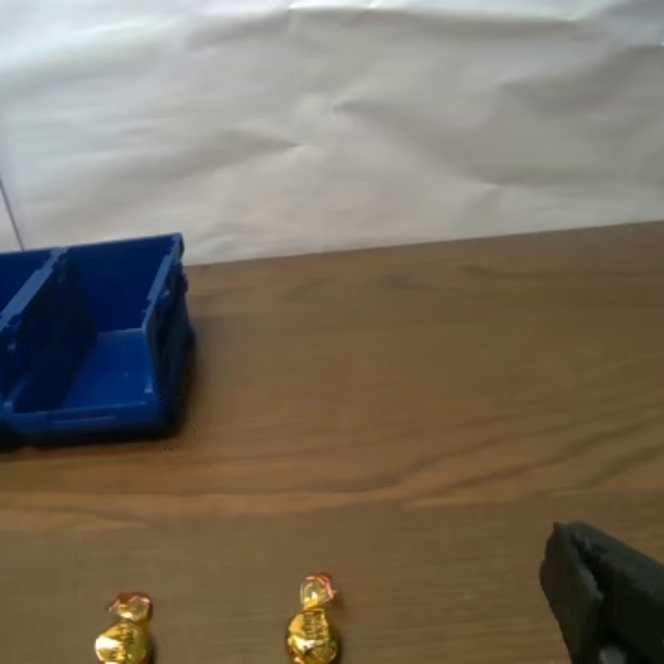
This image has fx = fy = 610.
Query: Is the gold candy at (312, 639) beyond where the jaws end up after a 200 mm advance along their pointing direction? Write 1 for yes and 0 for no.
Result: 0
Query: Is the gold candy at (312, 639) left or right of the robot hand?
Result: right
